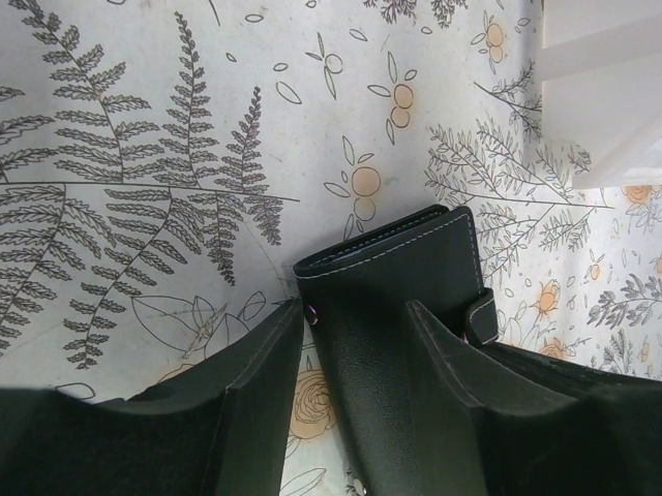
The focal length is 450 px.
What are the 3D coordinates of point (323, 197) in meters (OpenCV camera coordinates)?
(-0.002, -0.017, 0.154)

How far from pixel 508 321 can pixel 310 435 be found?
113 mm

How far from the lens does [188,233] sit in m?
0.132

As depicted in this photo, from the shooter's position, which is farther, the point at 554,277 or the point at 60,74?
the point at 554,277

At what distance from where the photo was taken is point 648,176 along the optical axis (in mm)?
205

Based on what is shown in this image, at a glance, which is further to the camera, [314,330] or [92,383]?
[314,330]

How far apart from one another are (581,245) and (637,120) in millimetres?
93

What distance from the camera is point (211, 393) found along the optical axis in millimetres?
75

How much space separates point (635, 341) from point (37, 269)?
1.096 ft

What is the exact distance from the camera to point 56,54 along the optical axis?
0.112 m

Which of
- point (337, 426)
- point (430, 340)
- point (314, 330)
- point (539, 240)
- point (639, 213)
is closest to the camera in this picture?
point (430, 340)

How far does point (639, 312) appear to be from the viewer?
11.27 inches

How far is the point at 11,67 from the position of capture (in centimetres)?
10.9

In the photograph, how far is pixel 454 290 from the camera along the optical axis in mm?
166

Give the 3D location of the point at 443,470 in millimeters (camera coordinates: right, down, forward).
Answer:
(21, 42, 82)

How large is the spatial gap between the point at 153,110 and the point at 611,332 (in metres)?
0.283

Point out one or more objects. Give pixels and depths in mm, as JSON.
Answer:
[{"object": "white box", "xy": [643, 93], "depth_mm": 162}, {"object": "black card holder", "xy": [395, 274], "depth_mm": 150}]

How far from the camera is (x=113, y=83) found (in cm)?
11.9
